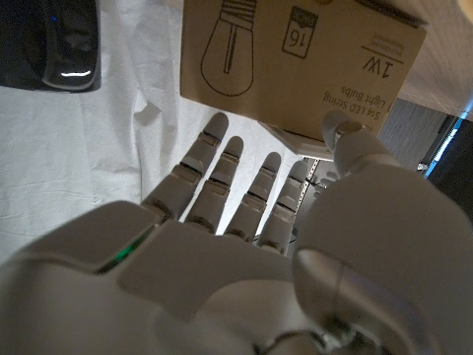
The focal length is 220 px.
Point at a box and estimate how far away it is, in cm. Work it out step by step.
Location: (290, 59)
Opposite edges: (181, 70), (408, 70)
Apparent size = 408 - 181 = 227 px
Real size ~ 15.3 cm
Depth = focal length * real size / apparent size = 220 * 15.3 / 227 = 14.8 cm
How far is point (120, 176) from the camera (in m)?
0.632
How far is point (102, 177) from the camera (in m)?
0.602
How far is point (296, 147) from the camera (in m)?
0.155
